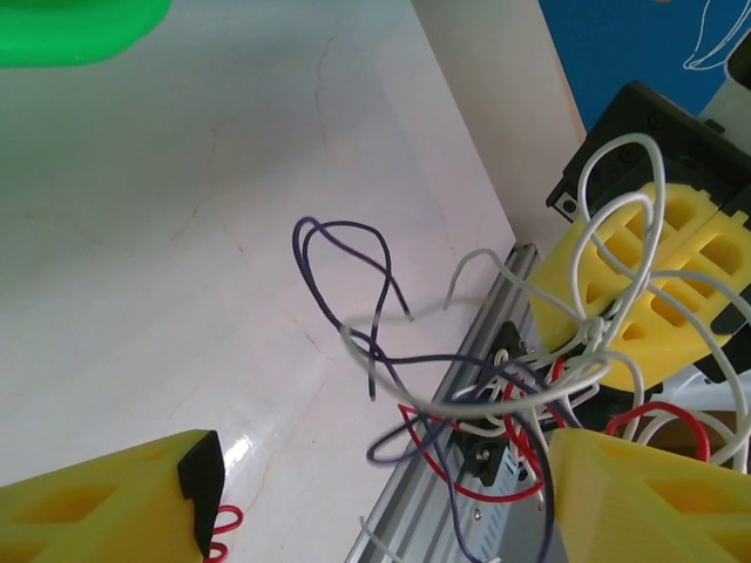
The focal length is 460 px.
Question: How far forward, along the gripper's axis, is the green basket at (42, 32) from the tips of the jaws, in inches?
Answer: 2.8in.

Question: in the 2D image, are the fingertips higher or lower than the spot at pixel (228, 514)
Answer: Higher.

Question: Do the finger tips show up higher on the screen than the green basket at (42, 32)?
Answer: Nope.

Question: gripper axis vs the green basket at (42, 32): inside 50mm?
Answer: Nope.

